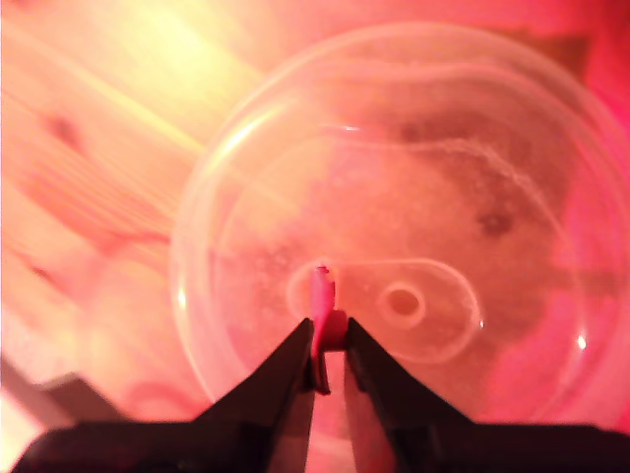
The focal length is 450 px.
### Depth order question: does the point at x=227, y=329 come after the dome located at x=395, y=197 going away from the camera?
yep

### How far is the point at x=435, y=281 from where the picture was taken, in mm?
207 mm

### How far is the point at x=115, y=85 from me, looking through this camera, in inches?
10.0 in

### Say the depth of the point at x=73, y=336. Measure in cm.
30.0 cm

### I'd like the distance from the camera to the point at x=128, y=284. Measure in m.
0.276 m

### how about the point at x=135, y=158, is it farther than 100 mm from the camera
yep

